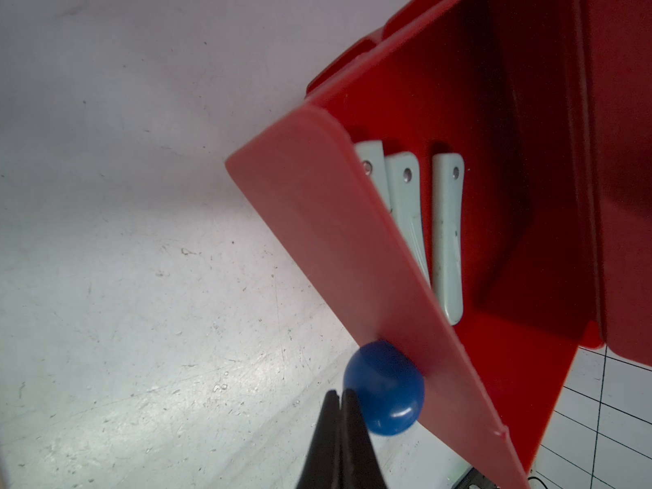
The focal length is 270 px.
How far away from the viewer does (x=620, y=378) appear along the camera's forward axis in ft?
1.504

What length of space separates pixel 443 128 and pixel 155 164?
0.156 meters

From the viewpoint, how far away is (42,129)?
0.121 metres

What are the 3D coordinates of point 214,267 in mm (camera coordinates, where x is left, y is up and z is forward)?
(68, -13, 169)

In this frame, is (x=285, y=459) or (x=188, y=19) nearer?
(x=188, y=19)

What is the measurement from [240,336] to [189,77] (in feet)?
0.485

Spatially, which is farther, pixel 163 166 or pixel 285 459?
pixel 285 459

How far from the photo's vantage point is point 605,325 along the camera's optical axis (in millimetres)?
137

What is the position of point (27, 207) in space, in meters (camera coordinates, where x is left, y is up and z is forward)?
(0.130, 0.015, 0.121)

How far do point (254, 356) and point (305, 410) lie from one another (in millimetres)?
69

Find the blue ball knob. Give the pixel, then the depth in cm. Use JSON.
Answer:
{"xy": [386, 393], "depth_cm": 9.0}

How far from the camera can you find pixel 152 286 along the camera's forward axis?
151 millimetres

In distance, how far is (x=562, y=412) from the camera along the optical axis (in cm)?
53.0

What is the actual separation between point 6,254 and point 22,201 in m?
0.022

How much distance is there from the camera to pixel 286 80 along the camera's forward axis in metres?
0.184

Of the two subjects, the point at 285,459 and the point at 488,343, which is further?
the point at 285,459

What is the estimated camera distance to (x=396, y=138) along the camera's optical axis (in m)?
0.134

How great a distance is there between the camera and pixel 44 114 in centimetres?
12.1

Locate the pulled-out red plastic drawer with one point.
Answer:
(350, 262)
